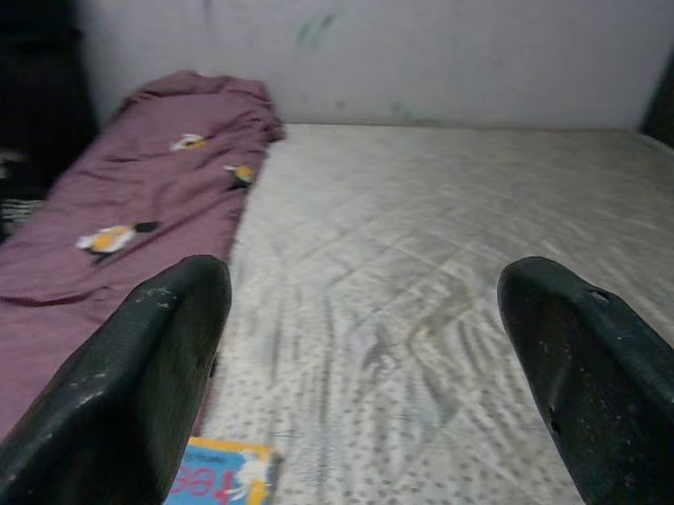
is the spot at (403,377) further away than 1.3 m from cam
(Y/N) N
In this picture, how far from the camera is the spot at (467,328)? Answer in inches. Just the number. 25.4
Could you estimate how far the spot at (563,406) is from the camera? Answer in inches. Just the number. 3.0
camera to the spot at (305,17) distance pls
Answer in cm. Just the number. 122.7
